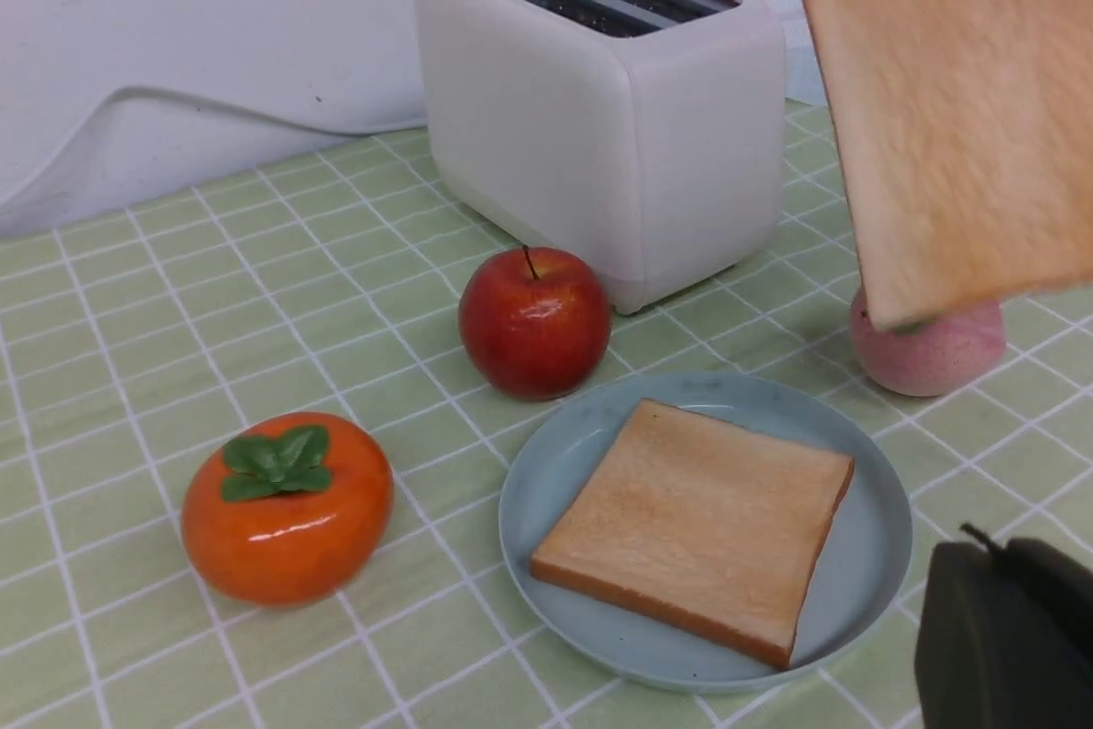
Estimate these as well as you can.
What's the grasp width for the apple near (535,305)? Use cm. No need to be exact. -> around 8 cm
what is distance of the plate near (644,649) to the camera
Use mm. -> around 371 mm
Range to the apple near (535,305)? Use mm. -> around 448 mm
